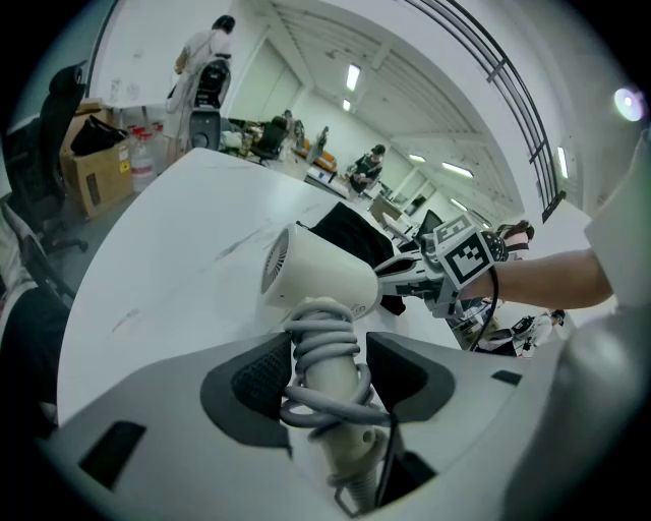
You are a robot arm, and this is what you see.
Query: Distance from pixel [312, 349] to pixel [341, 342], in cm? Use a full sentence.
Result: The vector from pixel [341, 342] to pixel [312, 349] has a length of 1.7cm.
Query: What's the range from the camera to pixel [341, 342], in cm? Tell me briefly.
Result: Looking through the camera, pixel [341, 342] is about 8.4cm away.
Query: Work out how far pixel [434, 138] is from the camera's viewpoint. Use cm. Use a full sentence.
Result: The distance between the camera and pixel [434, 138] comes out to 265.7cm.
